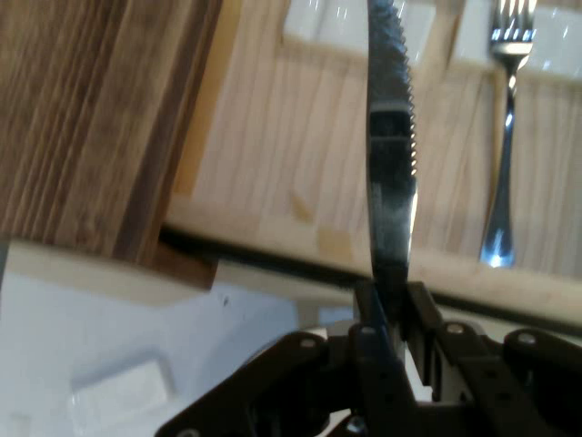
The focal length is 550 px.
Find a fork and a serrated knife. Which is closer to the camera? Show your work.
Fork: at (506, 137), depth ≈ 38.3 cm
Serrated knife: at (391, 173), depth ≈ 16.3 cm
Compare the depths: 16.3 < 38.3
Closer: serrated knife
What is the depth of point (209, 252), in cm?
34.0
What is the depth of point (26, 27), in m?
0.33
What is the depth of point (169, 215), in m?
0.31
